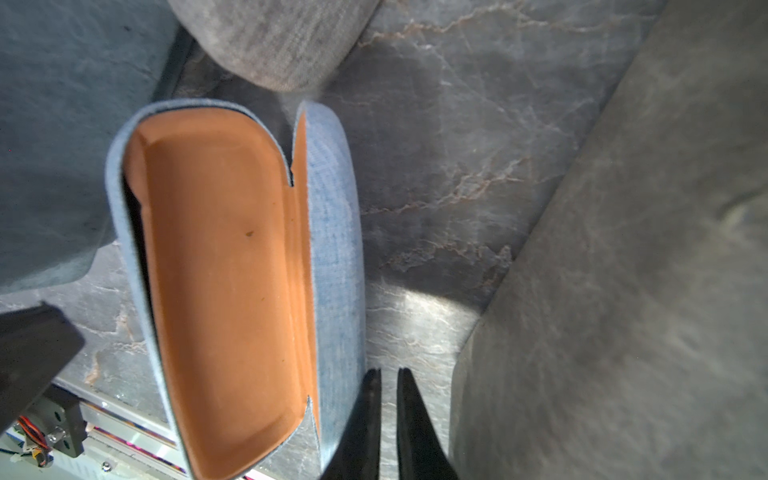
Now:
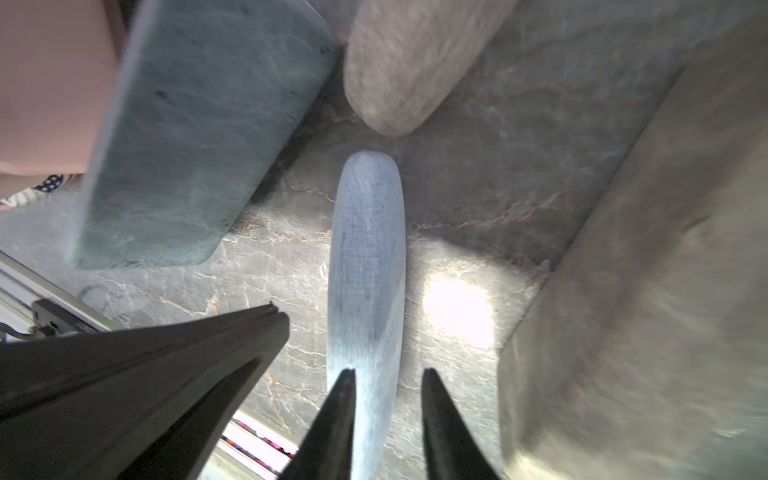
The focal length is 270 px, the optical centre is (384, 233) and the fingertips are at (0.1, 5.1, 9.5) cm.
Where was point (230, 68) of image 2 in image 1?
out of view
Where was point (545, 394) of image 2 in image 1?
[499, 447]
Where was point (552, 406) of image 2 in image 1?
[507, 471]
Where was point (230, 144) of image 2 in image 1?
[37, 113]
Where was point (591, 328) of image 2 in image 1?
[560, 361]
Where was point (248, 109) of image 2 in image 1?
[47, 55]
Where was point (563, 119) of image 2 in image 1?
[521, 55]
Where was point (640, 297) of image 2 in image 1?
[639, 327]
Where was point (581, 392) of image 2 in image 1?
[544, 460]
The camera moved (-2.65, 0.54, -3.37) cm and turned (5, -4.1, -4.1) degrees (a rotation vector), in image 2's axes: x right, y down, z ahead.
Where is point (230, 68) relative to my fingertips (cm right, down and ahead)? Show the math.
In image 1: out of view, so can't triangulate
Depth by eye ≈ 10.6 cm
Right of the camera ≈ -6.1 cm
Down from the camera ≈ -6.1 cm
From the fingertips = (right, down, depth) - fingertips = (-6.1, -6.1, 10.6) - (0.1, 5.1, 9.5) = (-6.2, -11.2, 1.1) cm
Is that point where the fingertips would close? no
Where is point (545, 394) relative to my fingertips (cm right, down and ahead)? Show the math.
In image 1: (499, 447)
Lens distortion: small
With the camera's turn undone = (499, 447) rotated by (-5, 4.1, 4.1) degrees = (515, 506)
Parallax in y = 506 - 394 = 112 px
Pixels from centre = 506 - 233 = 273 px
Depth = (focal length × move down - pixels from centre × move ahead) / parallax = (270 × 0.54 - 273 × (-3.37)) / 112 = (145.8 - (-920.01)) / 112 = 1065.81 / 112 = 9.5 cm
Right of the camera ≈ 5.7 cm
Down from the camera ≈ 5.3 cm
From the fingertips = (right, down, depth) - fingertips = (5.7, 5.3, 9.5) - (0.1, 5.1, 9.5) = (5.6, 0.2, 0.0) cm
Is that point where the fingertips would close? no
